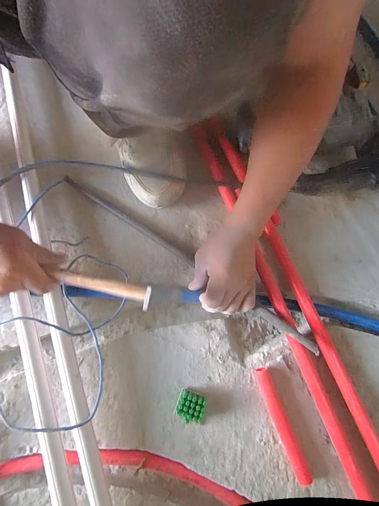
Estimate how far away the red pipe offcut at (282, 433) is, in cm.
37.8
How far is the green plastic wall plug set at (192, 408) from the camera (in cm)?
38.3
